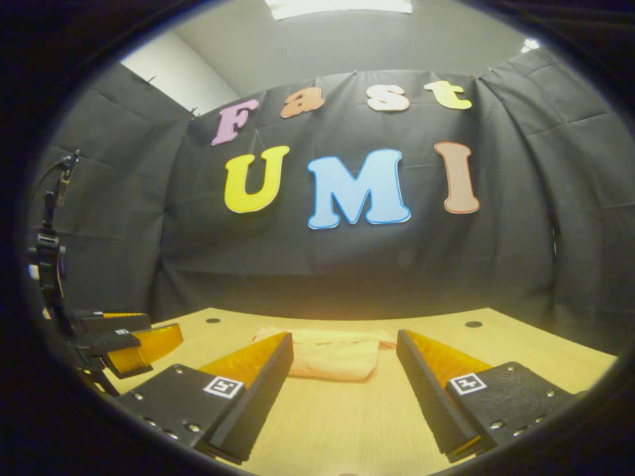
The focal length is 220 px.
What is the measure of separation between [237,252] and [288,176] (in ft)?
1.257

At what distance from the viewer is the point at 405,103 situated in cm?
68.3

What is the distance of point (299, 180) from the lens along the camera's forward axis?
767mm

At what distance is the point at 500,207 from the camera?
545mm

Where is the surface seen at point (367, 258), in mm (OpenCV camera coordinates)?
(162, 74, 671)

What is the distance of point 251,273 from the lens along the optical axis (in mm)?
765

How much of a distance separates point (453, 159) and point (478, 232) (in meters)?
0.313

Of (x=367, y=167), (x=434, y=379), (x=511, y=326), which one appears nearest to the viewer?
(x=434, y=379)

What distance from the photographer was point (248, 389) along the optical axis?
0.070m

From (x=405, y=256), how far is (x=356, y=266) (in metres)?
0.164

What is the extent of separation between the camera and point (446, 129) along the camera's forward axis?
0.617 metres

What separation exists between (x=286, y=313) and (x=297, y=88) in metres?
1.209

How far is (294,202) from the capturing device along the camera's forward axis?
761mm

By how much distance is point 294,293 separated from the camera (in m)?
0.728

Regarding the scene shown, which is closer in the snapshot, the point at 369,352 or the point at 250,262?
the point at 369,352

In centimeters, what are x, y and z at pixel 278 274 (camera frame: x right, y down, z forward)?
(-14.1, 14.6, 74.5)

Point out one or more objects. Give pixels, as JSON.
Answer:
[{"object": "clamp", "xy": [47, 254]}]

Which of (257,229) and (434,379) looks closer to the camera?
(434,379)
